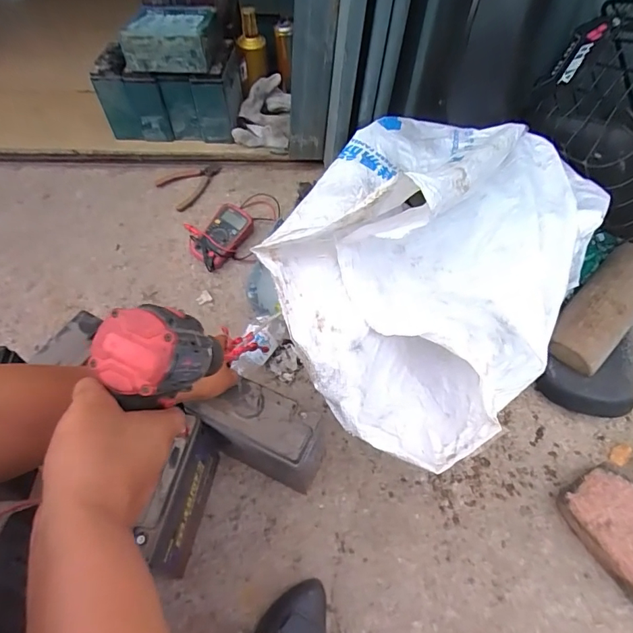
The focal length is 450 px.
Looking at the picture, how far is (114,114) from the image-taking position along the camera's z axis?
1.067m

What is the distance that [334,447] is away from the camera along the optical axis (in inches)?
28.67

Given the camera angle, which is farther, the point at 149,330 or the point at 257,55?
the point at 257,55

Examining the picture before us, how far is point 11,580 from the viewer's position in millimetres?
281

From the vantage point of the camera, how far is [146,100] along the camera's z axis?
3.288 feet

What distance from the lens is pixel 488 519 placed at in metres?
0.665

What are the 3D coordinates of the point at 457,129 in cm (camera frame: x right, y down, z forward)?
(21.6, -28.6, 68.8)

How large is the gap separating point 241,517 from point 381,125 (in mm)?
592

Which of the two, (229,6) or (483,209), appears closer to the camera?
(483,209)

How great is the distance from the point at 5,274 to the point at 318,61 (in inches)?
30.00

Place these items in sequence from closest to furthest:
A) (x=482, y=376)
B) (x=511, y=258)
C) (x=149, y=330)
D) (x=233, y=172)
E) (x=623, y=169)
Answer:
(x=149, y=330) < (x=482, y=376) < (x=511, y=258) < (x=623, y=169) < (x=233, y=172)

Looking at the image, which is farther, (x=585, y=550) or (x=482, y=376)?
(x=585, y=550)

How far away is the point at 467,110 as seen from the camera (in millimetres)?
692

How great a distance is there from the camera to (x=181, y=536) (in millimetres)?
593

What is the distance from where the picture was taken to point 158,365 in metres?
0.297

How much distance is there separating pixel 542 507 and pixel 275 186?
2.593ft

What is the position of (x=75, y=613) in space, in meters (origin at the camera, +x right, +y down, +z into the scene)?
(-0.106, 0.130, 0.197)

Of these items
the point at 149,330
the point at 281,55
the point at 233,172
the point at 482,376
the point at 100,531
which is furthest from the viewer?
the point at 281,55

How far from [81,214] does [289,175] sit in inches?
18.49

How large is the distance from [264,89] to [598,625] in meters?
1.189

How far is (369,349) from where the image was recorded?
0.464 m

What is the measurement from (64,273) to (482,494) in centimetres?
88.2

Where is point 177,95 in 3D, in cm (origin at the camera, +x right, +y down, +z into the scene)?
(-29.9, -47.6, 97.1)
